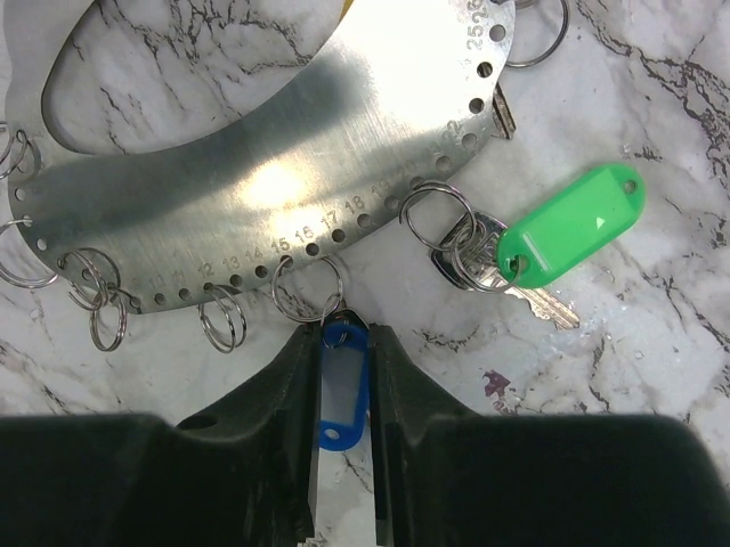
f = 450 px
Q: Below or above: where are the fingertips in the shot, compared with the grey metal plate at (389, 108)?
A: below
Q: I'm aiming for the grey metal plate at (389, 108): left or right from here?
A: right
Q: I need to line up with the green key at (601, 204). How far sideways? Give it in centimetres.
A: right 7.6
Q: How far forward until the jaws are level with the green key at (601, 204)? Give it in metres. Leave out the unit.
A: 0.021
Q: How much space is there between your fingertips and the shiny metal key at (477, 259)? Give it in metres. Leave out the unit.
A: 0.048
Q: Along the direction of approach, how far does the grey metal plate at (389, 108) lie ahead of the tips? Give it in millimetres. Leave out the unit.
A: 46
